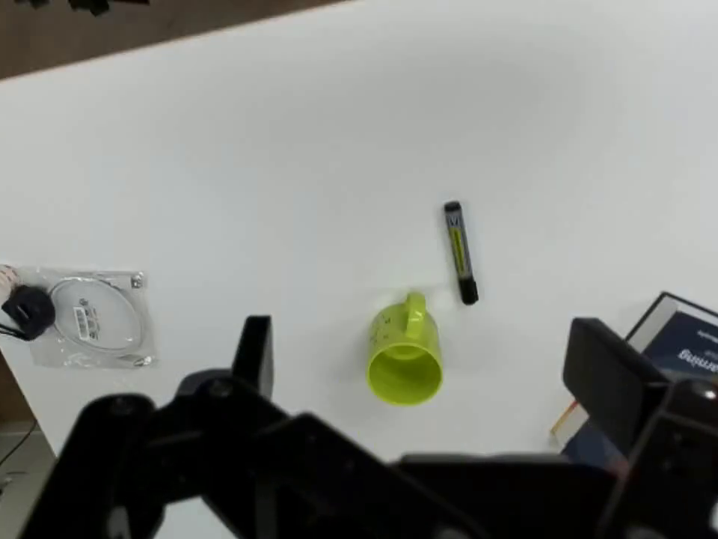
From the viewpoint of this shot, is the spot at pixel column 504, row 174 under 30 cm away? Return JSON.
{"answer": false}

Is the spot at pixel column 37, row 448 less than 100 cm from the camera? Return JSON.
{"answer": false}

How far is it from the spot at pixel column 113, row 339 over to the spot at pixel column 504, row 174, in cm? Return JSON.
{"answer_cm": 55.3}

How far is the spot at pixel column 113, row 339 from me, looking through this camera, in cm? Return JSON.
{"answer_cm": 74.1}

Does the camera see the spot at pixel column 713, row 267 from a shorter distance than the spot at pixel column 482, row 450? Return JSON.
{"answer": true}

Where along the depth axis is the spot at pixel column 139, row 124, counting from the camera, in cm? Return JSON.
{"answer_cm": 61.3}

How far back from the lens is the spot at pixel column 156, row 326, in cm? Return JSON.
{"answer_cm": 72.5}

